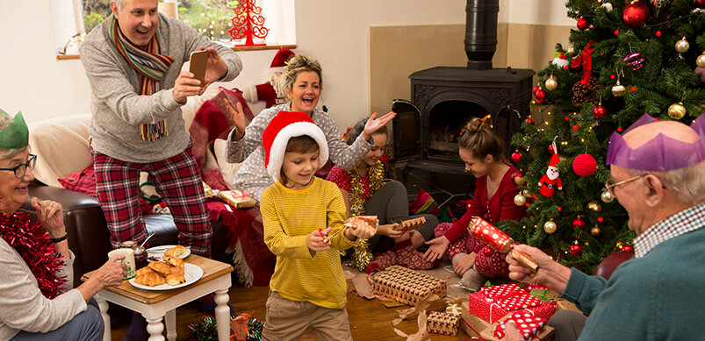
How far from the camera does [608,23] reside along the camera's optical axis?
8.25ft

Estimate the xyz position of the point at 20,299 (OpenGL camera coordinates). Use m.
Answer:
(-0.95, -0.37, -1.69)

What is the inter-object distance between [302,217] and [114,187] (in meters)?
0.95

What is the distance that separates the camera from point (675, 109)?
2.23m

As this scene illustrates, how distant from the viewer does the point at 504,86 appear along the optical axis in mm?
4012

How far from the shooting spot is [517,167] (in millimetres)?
3449

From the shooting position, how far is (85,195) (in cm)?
287

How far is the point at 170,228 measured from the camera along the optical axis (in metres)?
2.99

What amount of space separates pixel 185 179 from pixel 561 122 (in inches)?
70.1

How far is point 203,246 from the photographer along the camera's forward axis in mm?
2867

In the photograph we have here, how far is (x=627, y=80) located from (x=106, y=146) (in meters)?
2.23

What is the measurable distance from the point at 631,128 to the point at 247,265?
233 centimetres

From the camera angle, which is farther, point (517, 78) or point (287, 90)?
point (517, 78)

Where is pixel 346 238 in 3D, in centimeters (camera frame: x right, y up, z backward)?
(-2, -24, -209)

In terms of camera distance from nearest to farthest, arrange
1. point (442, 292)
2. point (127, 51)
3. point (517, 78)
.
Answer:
point (127, 51) → point (442, 292) → point (517, 78)

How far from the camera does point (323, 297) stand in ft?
7.18

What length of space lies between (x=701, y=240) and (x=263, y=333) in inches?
62.1

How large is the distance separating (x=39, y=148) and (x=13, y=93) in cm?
80

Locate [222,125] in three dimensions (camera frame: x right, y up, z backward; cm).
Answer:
(-85, 29, -383)

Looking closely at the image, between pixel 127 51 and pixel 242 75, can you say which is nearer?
pixel 127 51

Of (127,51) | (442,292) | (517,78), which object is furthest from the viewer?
(517,78)

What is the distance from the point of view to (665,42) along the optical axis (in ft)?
7.82

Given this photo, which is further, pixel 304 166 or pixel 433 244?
pixel 433 244
